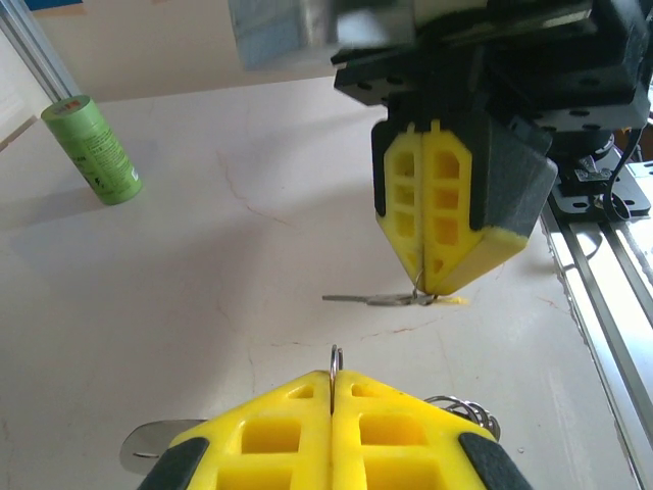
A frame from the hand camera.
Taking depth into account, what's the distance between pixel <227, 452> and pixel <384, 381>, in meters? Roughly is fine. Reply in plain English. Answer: The actual distance between pixel <227, 452> and pixel <384, 381> is close to 0.21 m.
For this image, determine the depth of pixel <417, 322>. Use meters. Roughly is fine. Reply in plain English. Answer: The camera's distance to pixel <417, 322> comes out to 0.29 m.
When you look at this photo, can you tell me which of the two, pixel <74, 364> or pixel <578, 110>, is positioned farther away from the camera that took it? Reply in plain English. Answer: Given pixel <74, 364> and pixel <578, 110>, the farther one from the lens is pixel <74, 364>.
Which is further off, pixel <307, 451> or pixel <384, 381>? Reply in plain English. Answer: As for pixel <307, 451> and pixel <384, 381>, the farther away is pixel <384, 381>.
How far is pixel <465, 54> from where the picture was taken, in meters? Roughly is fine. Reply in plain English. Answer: Looking through the camera, pixel <465, 54> is about 0.13 m away.
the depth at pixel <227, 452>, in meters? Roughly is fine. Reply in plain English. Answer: The distance between the lens and pixel <227, 452> is 0.06 m.
